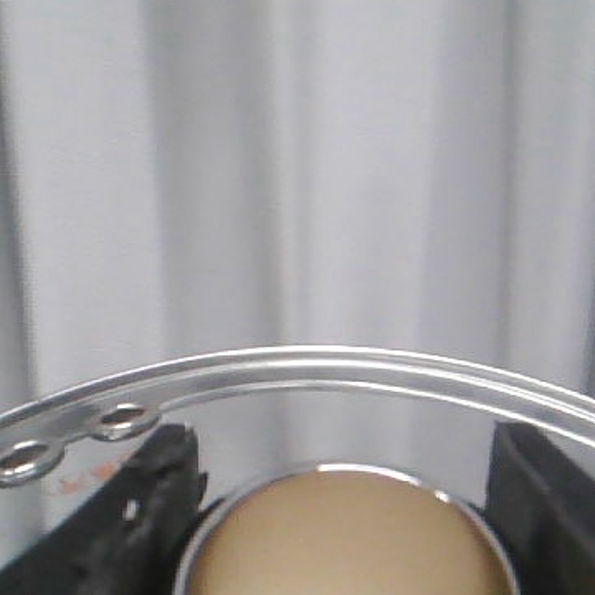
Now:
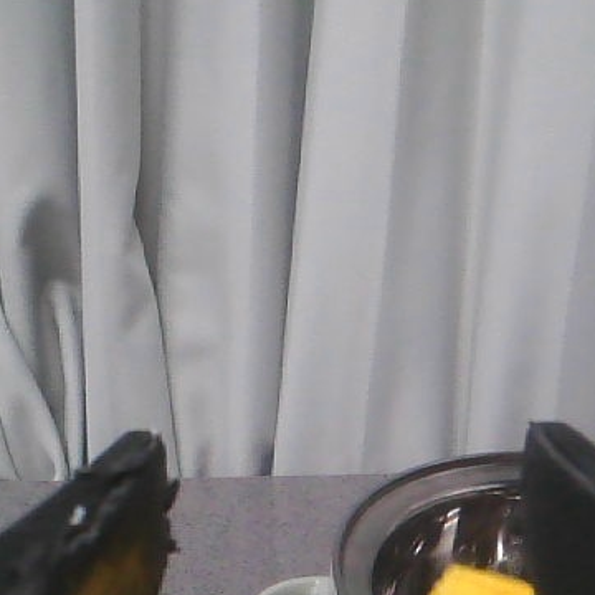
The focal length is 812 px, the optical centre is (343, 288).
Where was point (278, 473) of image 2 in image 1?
hidden
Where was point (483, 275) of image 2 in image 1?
[306, 268]
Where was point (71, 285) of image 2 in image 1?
out of view
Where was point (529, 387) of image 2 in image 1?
[376, 403]
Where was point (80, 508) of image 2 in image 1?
on the gripper
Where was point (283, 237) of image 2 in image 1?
[8, 247]
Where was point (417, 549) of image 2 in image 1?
out of view
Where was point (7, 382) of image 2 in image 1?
out of view
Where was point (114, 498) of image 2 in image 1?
on the gripper
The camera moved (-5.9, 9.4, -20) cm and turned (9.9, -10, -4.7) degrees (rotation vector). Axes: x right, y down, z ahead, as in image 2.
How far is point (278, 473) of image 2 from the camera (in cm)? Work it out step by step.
Match in image 1: hidden, so can't triangulate
Estimated depth ≈ 74.2 cm
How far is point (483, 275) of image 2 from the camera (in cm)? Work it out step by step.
Match in image 1: (306, 268)
Lens distortion: small
Without the rotation = (306, 268) rotated by (-9.9, 10, 4.7) degrees = (445, 413)
Disparity in y = 413 - 275 = 138 px
Pixels from centre = 413 - 288 = 125 px
Depth = (focal length * move down - pixels from centre * move ahead) / disparity = (812 * 9.4 - 125 * (-20)) / 138 = (7632.8 - (-2500)) / 138 = 10132.8 / 138 = 73.4 cm
